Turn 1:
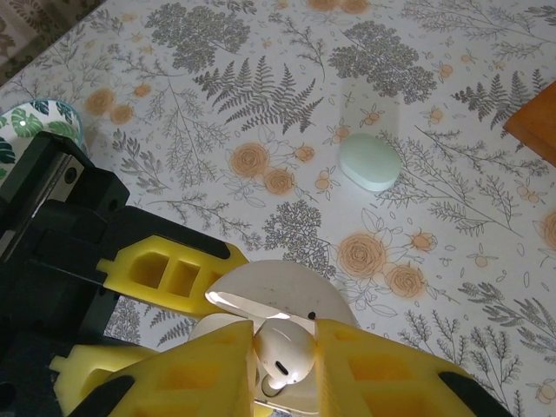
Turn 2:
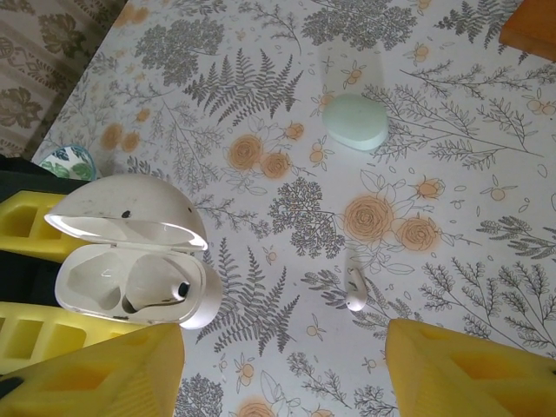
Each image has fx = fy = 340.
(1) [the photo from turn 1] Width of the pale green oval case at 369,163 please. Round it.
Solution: My estimate is 6 cm.
